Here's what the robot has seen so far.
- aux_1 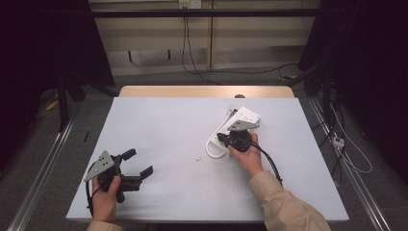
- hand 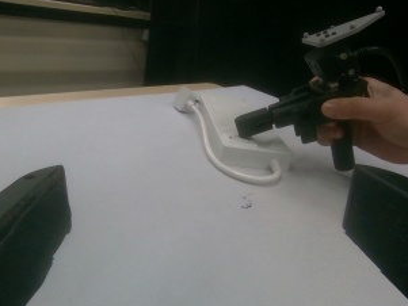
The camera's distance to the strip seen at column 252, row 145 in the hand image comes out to 35.1 centimetres.
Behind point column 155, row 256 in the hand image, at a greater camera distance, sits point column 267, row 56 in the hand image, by 76.1 centimetres.
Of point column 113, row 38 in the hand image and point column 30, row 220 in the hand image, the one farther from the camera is point column 113, row 38 in the hand image.
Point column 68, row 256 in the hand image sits 18.2 centimetres from the camera.
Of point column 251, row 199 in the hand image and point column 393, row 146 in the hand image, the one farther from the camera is point column 393, row 146 in the hand image.
